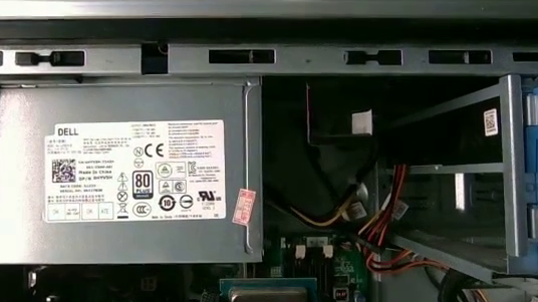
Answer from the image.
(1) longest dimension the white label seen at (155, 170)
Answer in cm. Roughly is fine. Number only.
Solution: 8
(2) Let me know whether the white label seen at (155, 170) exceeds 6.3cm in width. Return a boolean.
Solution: false
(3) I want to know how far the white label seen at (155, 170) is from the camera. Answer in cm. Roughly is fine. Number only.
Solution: 17
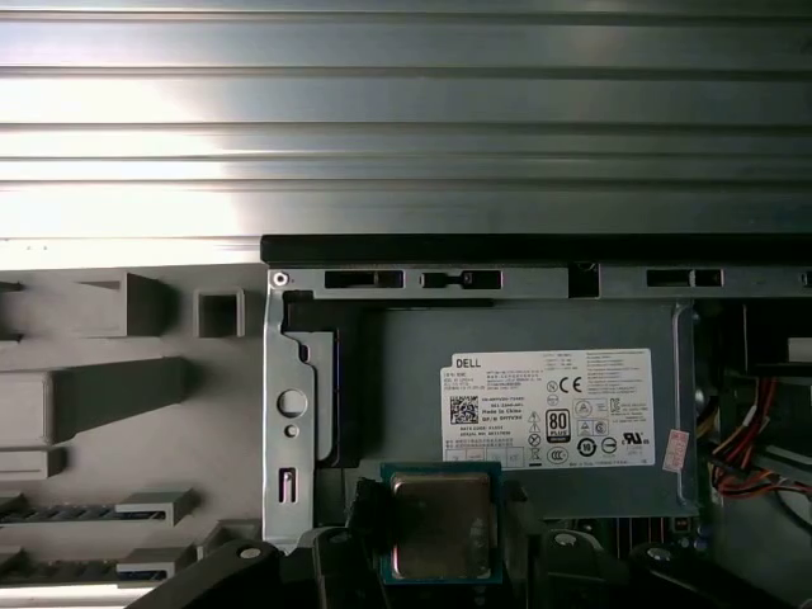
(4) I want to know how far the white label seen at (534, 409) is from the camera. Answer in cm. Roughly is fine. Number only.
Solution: 18
